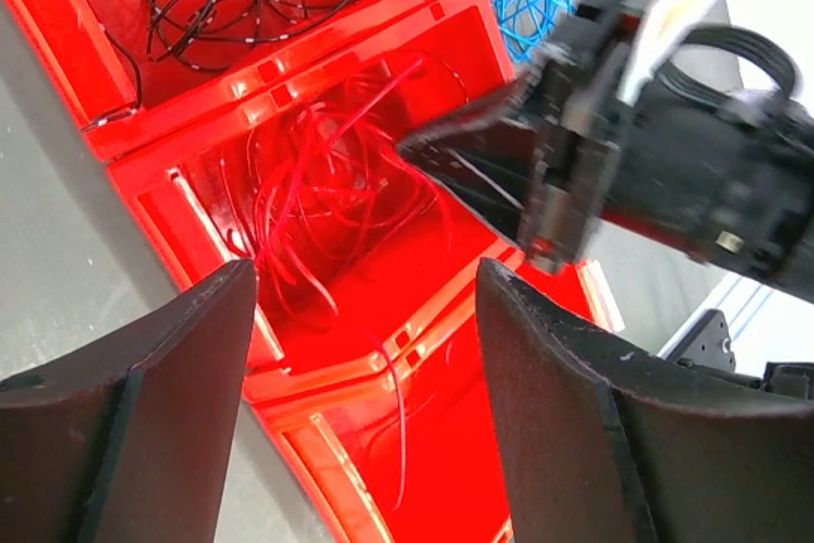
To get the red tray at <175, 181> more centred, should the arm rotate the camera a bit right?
no
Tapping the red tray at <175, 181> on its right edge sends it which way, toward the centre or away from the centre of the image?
away from the centre
